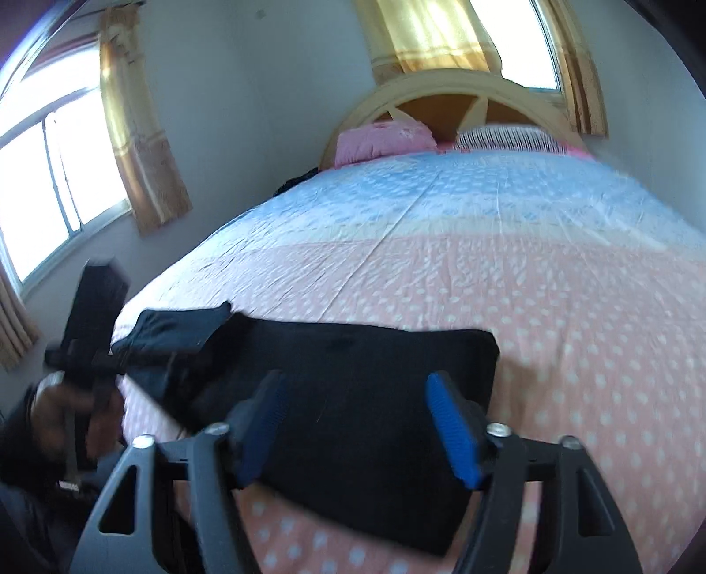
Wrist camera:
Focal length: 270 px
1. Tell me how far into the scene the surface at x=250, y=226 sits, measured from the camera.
I'd say 766mm.
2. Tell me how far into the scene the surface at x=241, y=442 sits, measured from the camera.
I'd say 67mm.
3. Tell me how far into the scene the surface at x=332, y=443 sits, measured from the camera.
I'd say 152mm.
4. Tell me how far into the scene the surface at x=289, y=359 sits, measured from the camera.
I'd say 223mm.
